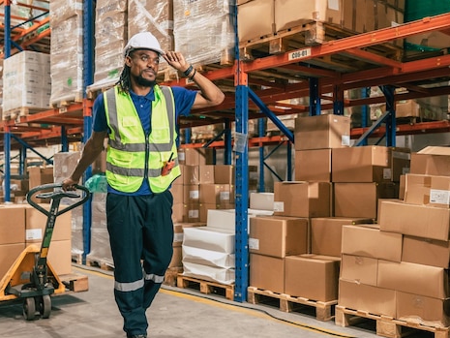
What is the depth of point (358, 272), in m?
4.293
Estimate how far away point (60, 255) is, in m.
5.277
